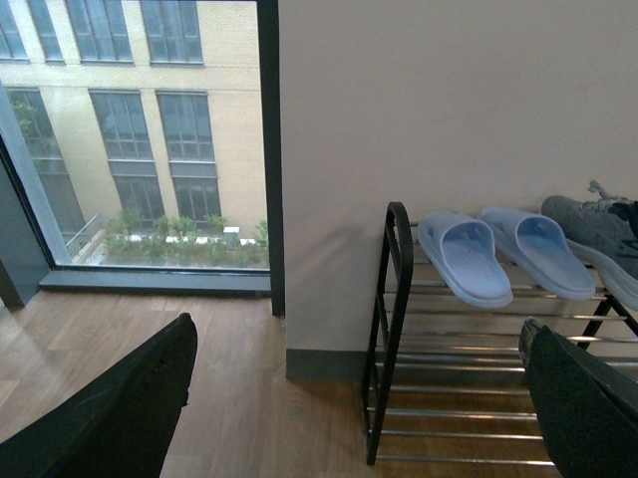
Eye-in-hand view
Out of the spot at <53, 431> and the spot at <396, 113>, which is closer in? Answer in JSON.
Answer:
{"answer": "spot at <53, 431>"}
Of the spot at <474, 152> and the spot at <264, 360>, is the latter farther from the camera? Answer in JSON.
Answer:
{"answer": true}
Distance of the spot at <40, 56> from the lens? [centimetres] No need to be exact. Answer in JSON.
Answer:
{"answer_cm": 90}
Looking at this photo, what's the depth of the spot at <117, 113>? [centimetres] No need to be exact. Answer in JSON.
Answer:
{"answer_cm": 98}
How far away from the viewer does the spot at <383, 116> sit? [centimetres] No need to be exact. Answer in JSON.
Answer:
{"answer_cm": 57}
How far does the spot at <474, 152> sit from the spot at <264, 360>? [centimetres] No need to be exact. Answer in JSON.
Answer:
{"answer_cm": 74}
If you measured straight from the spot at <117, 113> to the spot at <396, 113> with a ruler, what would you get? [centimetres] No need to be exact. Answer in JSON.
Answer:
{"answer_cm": 75}
